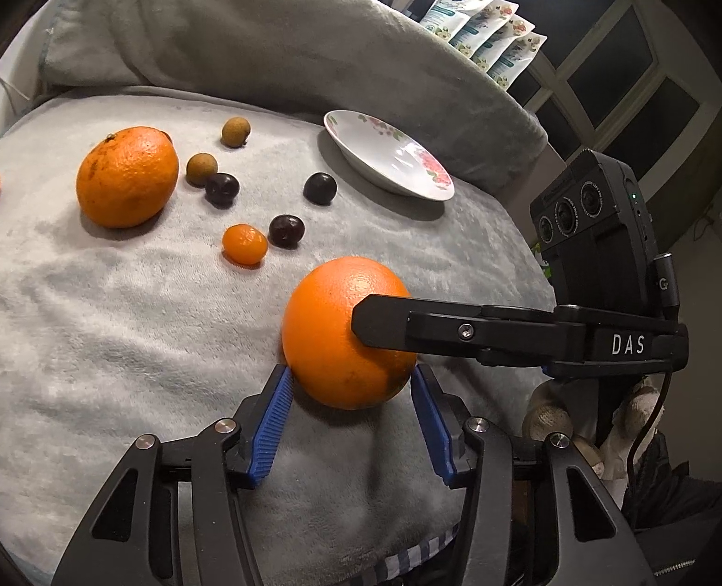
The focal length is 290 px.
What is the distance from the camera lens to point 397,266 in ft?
0.754

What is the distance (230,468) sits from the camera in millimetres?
60

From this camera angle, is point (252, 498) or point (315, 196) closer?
point (252, 498)

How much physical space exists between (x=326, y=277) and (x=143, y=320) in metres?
0.095

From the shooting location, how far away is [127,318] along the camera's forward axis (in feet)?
0.346

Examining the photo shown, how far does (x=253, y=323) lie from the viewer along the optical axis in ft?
0.465

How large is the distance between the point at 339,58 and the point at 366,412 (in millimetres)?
361

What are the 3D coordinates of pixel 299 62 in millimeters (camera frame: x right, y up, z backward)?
(-69, 270, -246)

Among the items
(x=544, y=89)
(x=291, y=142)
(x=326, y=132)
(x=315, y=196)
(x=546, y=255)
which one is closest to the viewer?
(x=546, y=255)

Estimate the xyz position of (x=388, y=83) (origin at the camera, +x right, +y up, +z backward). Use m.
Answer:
(0.038, 0.277, -0.300)

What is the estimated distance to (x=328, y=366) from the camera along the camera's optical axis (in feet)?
0.349

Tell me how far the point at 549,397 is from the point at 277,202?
8.99 inches

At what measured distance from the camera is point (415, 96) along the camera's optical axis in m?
0.326

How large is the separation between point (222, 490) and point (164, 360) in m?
0.084

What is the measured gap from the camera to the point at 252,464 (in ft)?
0.207

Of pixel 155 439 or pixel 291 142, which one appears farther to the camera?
pixel 291 142

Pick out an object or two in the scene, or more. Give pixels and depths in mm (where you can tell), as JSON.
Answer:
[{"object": "grey blanket", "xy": [103, 314]}, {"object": "small mandarin", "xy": [243, 242], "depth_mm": 151}]

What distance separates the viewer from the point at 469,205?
0.417m
